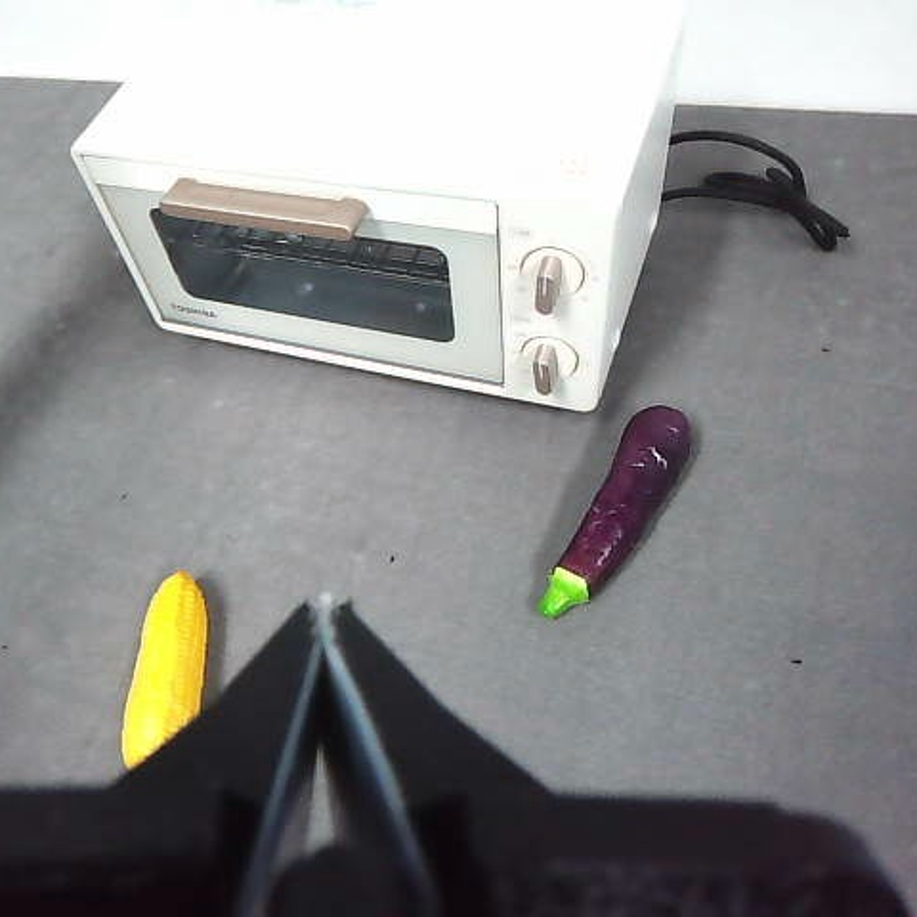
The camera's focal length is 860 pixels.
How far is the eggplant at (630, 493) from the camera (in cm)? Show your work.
Real size ~ 14.9 cm
Edge pixels: (574, 605), (674, 409)
Size in the image = sqrt((674 - 574)**2 + (605 - 409)**2) = 220 px
Depth = focal length * real size / size in the image = 860 * 14.9 / 220 = 58.2 cm
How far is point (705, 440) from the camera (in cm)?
60.0
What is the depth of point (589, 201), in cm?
46.0
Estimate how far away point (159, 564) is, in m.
0.618
